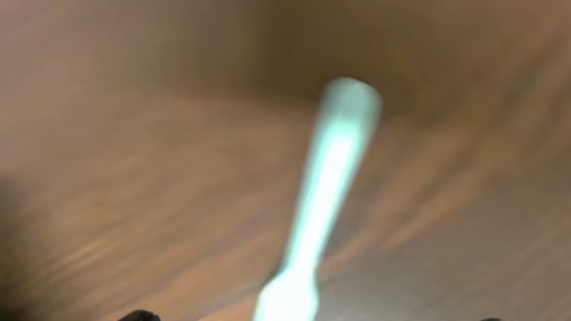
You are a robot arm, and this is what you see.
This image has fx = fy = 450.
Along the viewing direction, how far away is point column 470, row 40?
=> 23.7 cm
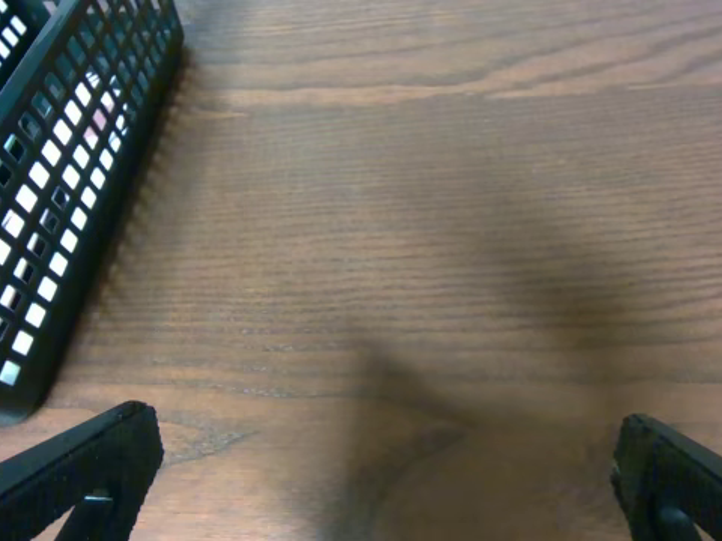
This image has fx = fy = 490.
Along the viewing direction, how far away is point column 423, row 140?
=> 26.1 cm
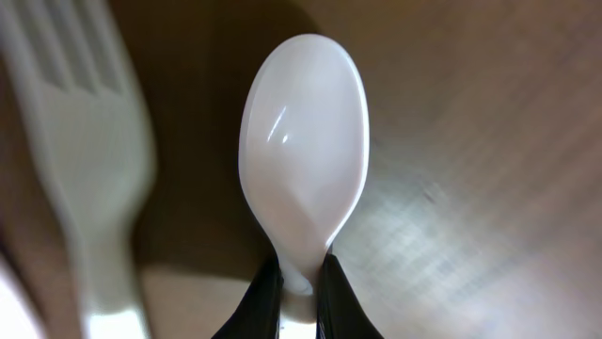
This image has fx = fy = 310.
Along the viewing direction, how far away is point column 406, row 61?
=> 7.9 cm
